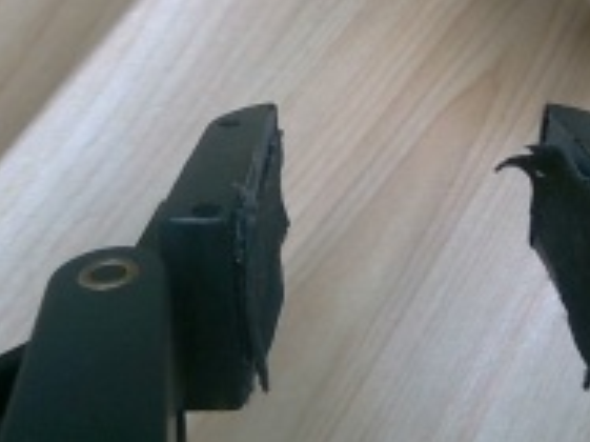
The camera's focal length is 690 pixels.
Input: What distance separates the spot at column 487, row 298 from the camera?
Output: 16.3 centimeters
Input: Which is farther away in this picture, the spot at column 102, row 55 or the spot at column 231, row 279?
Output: The spot at column 102, row 55
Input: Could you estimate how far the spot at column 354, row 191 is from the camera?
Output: 16.8 centimeters
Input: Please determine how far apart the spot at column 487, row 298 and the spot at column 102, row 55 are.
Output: 11.2 centimeters
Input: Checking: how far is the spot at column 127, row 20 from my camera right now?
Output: 17.6 centimeters
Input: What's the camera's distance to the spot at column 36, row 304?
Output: 15.6 centimeters
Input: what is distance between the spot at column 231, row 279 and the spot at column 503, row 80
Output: 12.8 centimeters
